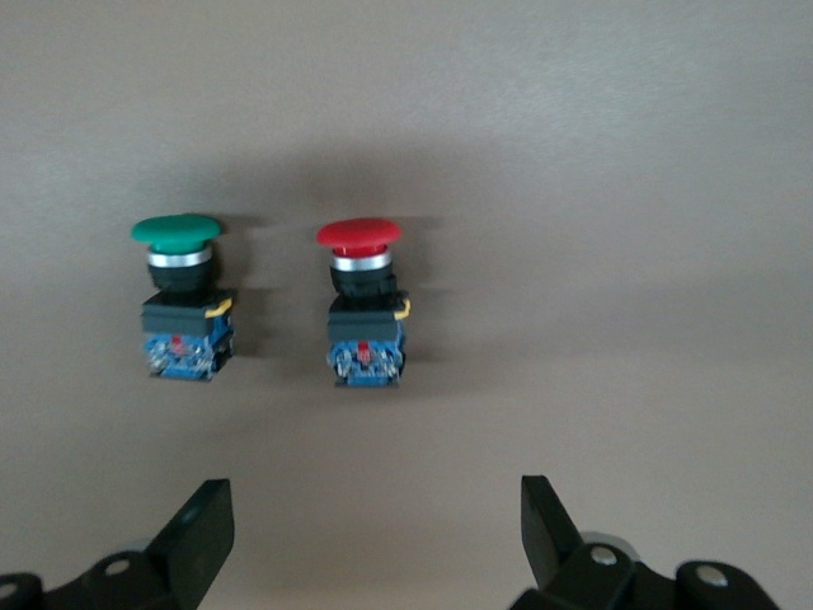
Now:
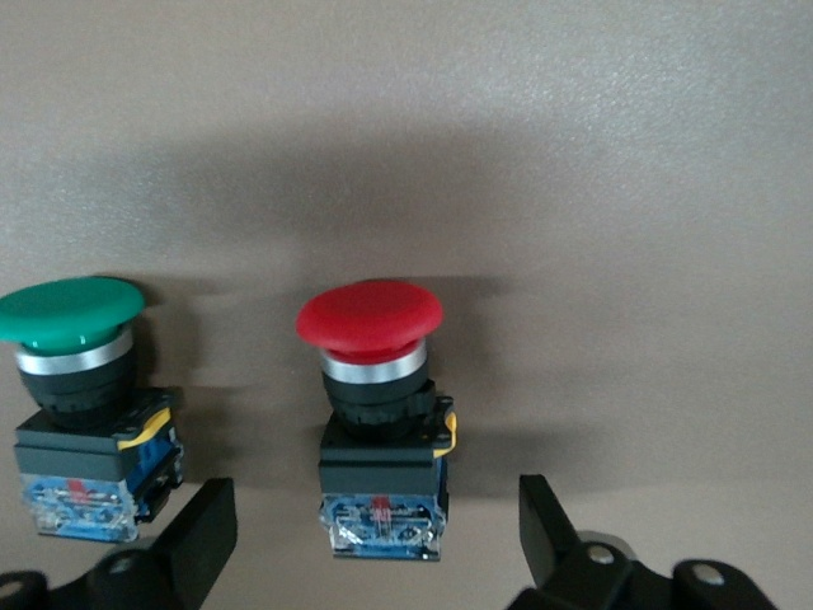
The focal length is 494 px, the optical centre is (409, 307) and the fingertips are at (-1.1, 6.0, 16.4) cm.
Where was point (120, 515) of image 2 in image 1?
[202, 360]
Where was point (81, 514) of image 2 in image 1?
[178, 360]
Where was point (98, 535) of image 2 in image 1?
[187, 375]
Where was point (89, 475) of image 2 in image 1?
[186, 333]
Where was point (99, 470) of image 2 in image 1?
[192, 329]
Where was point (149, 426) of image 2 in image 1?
[222, 305]
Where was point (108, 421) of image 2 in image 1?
[197, 302]
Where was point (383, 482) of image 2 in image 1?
[365, 333]
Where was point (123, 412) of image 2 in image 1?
[205, 298]
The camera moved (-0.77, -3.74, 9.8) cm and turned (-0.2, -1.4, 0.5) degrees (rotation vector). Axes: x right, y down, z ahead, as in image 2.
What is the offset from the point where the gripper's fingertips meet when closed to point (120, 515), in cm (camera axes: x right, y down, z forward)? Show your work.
In image 1: (202, 360)
Lens distortion: small
With the camera's turn undone = (202, 360) rotated by (0.2, 1.4, -0.5) degrees = (217, 359)
Disparity in y = 359 − 515 = -156 px
Pixels from centre = 359 − 307 = 52 px
Depth = (focal length × move down − pixels from centre × move ahead) / disparity = (494 × (-3.74) − 52 × 9.8) / (-156) = (-1847.56 − 509.6) / (-156) = -2357.16 / (-156) = 15.1 cm
Right of the camera ≈ -9.0 cm
Down from the camera ≈ 6.5 cm
Offset = (right, down, depth) − fingertips = (-9.0, 6.5, 15.1) − (-1.1, 6.0, 16.4) = (-7.9, 0.5, -1.3) cm
Between the fingers? no
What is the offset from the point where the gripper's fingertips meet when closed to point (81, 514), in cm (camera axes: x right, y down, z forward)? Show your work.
In image 1: (178, 360)
Lens distortion: small
With the camera's turn undone = (178, 360) rotated by (0.2, 1.4, -0.5) degrees = (193, 360)
Disparity in y = 360 − 514 = -154 px
Pixels from centre = 360 − 307 = 53 px
Depth = (focal length × move down − pixels from centre × move ahead) / disparity = (494 × (-3.74) − 53 × 9.8) / (-154) = (-1847.56 − 519.4) / (-154) = -2366.96 / (-154) = 15.4 cm
Right of the camera ≈ -10.4 cm
Down from the camera ≈ 6.6 cm
Offset = (right, down, depth) − fingertips = (-10.4, 6.6, 15.4) − (-1.1, 6.0, 16.4) = (-9.3, 0.6, -1.0) cm
Between the fingers? no
